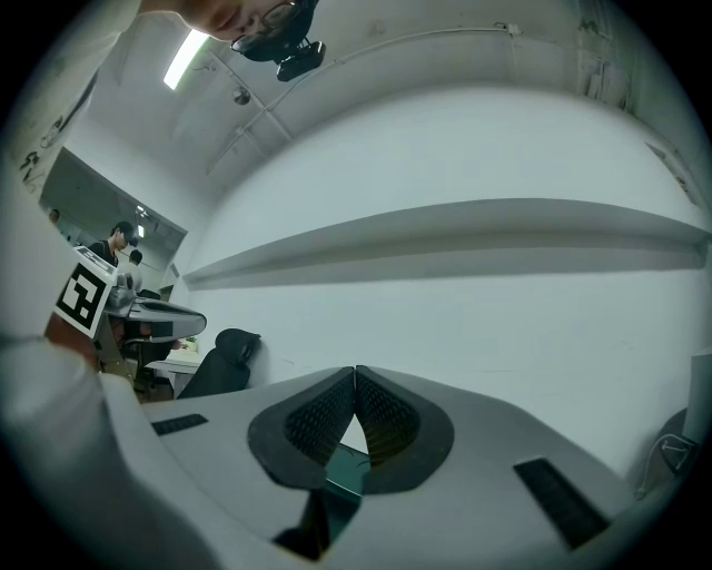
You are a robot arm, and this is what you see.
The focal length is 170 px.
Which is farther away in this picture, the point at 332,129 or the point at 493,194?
The point at 332,129.

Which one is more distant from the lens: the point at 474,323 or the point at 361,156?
The point at 361,156.

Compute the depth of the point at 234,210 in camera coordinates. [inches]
53.5 inches.

